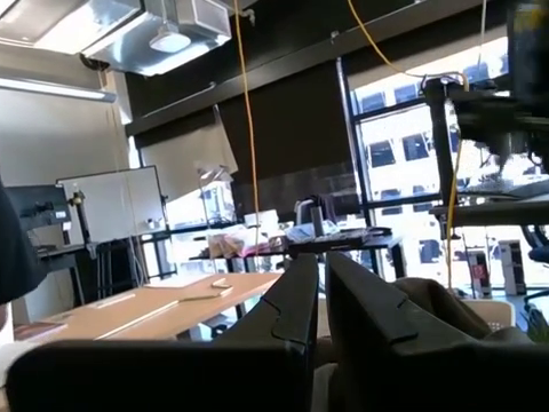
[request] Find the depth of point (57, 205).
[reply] The photo places point (57, 205) at a depth of 2.68m.
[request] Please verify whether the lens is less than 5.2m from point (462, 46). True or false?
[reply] true
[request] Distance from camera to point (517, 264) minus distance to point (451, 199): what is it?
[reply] Subtracting the depth of point (451, 199) from that of point (517, 264) gives 1.61m.
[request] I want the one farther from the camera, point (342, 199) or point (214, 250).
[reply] Of point (342, 199) and point (214, 250), the one sitting further away is point (342, 199).
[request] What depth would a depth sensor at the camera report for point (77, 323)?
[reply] The photo places point (77, 323) at a depth of 1.28m.
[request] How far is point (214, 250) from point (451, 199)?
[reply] Straight-line distance, point (214, 250) to point (451, 199): 1.72m.
